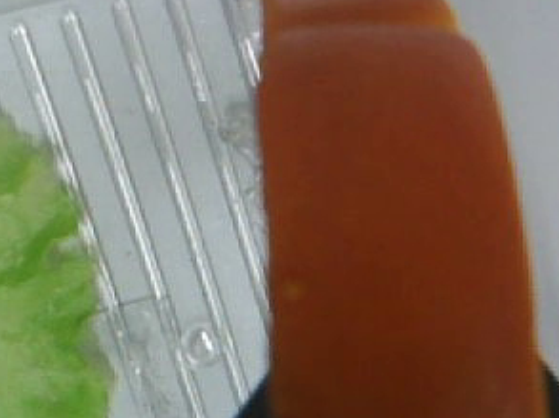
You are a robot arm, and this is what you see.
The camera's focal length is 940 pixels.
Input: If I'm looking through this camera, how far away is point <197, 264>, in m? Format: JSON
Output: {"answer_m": 0.216}
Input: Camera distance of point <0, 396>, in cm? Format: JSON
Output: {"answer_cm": 21.5}
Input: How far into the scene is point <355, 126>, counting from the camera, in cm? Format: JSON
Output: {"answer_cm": 7.2}
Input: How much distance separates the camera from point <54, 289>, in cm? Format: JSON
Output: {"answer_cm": 21.2}
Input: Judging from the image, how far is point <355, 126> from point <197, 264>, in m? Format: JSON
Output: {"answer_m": 0.147}
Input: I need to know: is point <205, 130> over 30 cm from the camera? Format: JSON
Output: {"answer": false}
